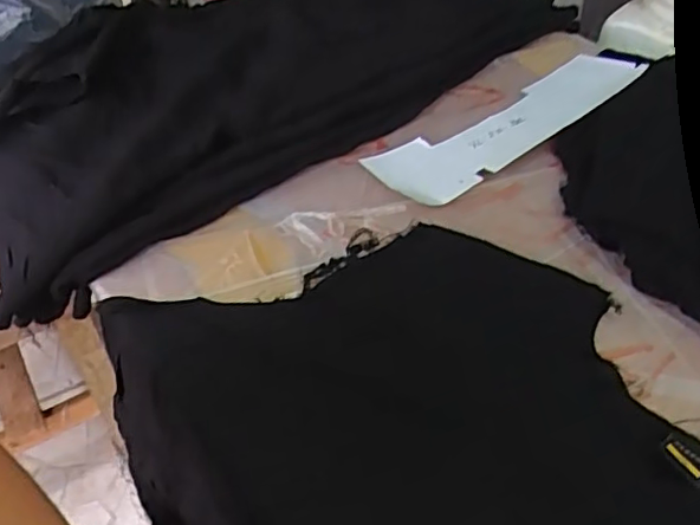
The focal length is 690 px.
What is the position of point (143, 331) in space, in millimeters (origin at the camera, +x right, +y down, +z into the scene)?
(-124, 42, 414)

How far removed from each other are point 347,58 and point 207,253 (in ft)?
0.973

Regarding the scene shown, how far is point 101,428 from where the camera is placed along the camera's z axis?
101.6 cm

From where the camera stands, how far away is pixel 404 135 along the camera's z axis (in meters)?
0.556

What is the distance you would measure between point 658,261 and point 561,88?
193 millimetres

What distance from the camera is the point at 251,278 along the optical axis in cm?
44.1

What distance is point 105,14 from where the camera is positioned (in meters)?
0.650

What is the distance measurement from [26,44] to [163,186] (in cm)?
27.4

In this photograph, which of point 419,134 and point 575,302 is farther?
point 419,134

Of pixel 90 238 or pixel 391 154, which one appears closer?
pixel 90 238

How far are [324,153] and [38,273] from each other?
223mm

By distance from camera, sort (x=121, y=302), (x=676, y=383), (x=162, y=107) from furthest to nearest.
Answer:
(x=162, y=107) > (x=121, y=302) > (x=676, y=383)

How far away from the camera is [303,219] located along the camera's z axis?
18.54 inches

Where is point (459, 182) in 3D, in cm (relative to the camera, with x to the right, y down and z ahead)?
(8.0, -5.8, 50.1)

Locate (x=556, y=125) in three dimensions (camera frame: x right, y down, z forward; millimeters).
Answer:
(159, -105, 530)

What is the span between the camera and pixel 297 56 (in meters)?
0.645

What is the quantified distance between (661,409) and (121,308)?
321 millimetres

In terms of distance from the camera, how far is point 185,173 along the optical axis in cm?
48.8

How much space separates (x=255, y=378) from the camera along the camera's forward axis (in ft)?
1.264

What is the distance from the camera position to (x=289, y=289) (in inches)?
17.17

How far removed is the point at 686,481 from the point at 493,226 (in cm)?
20.8

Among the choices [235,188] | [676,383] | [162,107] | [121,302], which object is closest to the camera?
[676,383]

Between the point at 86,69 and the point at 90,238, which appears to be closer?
the point at 90,238
